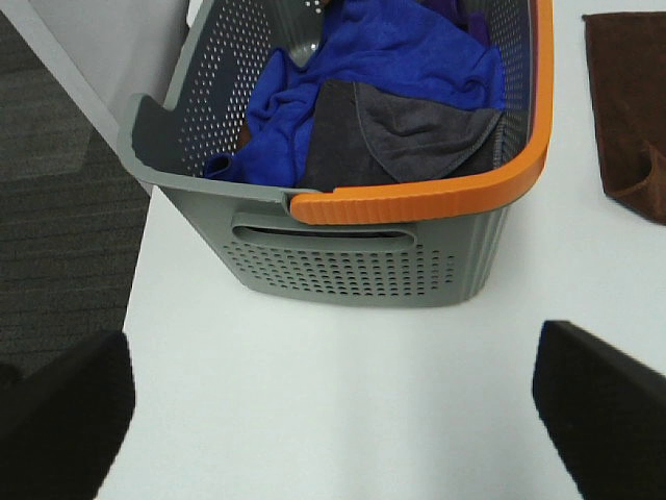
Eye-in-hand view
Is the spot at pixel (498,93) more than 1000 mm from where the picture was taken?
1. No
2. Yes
1
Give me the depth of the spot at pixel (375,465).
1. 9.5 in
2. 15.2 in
2
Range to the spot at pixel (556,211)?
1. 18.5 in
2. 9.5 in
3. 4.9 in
1
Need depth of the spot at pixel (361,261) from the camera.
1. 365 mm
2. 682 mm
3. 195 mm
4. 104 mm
1
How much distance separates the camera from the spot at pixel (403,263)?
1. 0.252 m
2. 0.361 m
2
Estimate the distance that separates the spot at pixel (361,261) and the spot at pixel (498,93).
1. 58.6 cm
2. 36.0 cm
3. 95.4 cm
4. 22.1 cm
4
